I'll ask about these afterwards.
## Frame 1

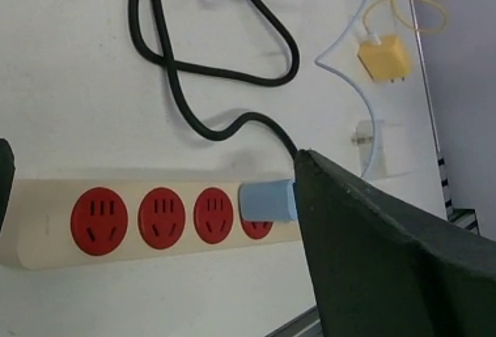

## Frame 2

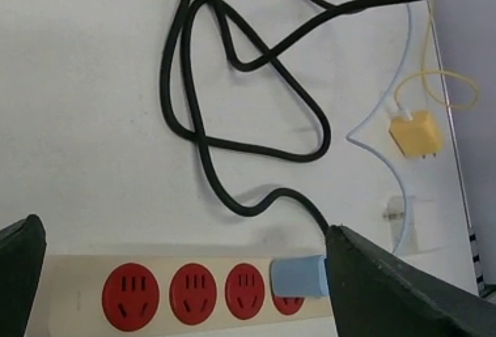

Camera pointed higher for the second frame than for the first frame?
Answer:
yes
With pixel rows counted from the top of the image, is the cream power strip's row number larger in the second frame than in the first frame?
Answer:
yes
